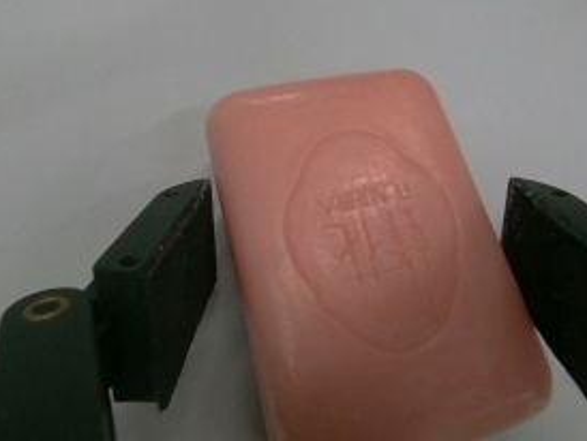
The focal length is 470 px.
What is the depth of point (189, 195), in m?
0.085
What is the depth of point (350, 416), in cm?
7.7
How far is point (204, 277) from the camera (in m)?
0.086
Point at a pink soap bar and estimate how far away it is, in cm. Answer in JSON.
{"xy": [397, 350], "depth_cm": 8.1}
